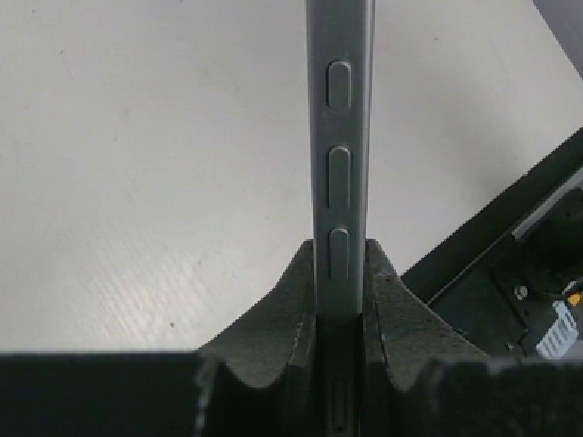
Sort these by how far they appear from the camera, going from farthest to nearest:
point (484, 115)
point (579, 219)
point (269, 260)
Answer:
point (484, 115), point (579, 219), point (269, 260)

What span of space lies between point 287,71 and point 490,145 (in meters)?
0.25

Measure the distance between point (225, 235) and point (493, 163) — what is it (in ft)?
1.05

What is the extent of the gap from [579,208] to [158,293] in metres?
0.47

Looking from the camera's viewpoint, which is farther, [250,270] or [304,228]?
[304,228]

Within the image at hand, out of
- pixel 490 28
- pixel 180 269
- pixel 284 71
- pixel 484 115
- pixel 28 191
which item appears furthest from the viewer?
pixel 490 28

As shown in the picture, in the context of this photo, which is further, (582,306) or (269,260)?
(582,306)

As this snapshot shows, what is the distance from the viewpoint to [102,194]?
0.41 meters

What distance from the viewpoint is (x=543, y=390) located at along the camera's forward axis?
0.105ft

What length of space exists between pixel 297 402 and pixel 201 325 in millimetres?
363

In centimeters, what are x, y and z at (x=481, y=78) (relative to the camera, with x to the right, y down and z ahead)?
(21.7, -15.9, 63.6)

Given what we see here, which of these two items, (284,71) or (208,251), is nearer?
(208,251)

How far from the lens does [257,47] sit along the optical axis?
0.51 m

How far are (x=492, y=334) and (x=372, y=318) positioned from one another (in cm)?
47.8

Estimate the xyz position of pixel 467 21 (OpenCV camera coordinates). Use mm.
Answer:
(207, -233, 655)

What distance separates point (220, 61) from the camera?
0.49 m

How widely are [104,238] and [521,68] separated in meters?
0.53

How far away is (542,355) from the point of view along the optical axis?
55.0 cm

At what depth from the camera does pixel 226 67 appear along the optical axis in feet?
1.60

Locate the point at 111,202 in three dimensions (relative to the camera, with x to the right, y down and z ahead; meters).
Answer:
(-0.124, -0.011, 0.413)

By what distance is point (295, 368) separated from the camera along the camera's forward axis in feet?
0.24

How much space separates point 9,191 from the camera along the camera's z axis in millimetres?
386

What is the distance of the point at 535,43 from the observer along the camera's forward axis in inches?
27.76
